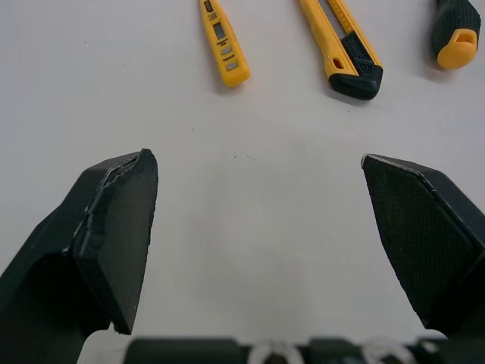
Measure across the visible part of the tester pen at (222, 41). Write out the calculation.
Actual size ≈ 1.8 cm
Edges: (210, 45), (236, 37)
Size in pixels = √((236 − 210)² + (45 − 37)²) = 27 px
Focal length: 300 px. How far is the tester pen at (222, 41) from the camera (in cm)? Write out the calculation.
Depth = focal length × actual size / size in pixels = 300 × 1.8 / 27 = 20.0 cm
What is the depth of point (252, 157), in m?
0.163
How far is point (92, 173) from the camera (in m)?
0.069
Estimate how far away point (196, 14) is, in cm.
22.6
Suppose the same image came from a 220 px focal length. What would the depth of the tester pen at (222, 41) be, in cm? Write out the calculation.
Depth = focal length × actual size / size in pixels = 220 × 1.8 / 27 = 14.7 cm
